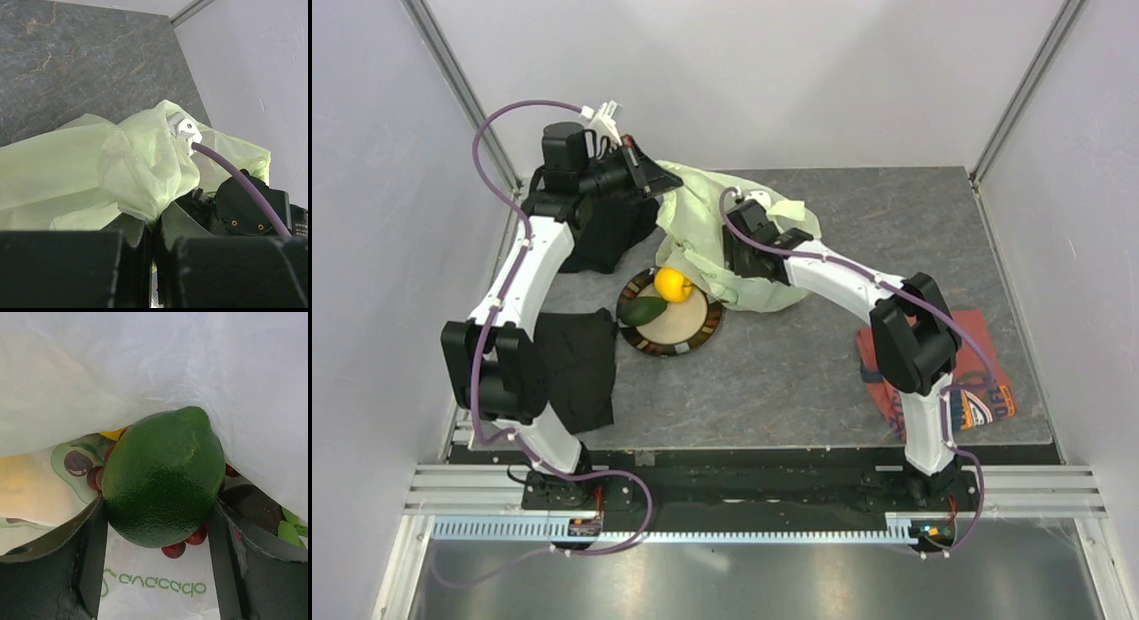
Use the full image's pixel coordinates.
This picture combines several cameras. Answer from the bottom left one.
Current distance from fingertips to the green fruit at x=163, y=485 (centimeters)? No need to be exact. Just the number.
6
